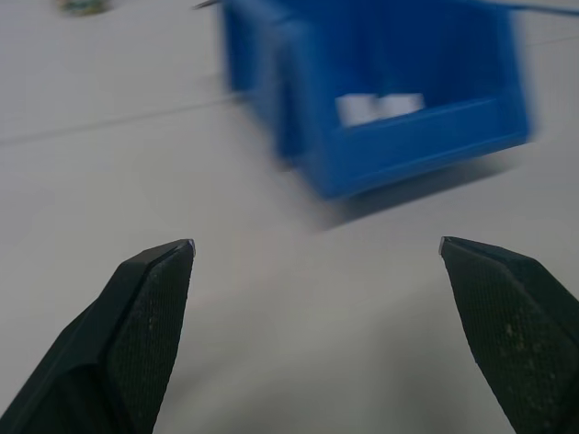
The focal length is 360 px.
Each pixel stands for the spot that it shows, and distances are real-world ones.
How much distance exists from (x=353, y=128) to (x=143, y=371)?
0.403 ft

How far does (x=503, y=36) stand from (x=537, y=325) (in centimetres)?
17.2

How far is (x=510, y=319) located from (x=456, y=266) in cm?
2.4

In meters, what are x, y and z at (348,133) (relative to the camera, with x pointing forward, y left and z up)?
(0.154, -0.025, 0.035)

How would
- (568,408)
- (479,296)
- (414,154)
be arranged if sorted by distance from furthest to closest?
1. (414,154)
2. (479,296)
3. (568,408)

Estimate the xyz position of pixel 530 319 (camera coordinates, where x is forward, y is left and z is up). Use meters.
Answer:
(0.066, -0.045, -0.019)

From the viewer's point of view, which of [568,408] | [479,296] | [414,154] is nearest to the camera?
[568,408]

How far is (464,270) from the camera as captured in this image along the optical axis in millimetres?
90

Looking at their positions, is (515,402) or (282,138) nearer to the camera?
(515,402)

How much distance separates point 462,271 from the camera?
0.091 metres

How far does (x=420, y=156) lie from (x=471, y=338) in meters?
0.100

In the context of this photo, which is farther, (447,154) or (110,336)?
(447,154)

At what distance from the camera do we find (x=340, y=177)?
15.3cm

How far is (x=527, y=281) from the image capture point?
69mm

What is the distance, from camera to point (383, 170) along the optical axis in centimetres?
16.0

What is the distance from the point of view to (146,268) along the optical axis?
75mm

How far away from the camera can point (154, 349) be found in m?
0.073

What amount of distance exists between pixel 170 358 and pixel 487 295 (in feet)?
0.236

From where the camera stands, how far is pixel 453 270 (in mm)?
96

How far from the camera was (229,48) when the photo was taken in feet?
0.769

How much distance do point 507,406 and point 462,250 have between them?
0.035m

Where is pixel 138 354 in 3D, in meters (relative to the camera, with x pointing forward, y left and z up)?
(0.066, 0.028, -0.025)
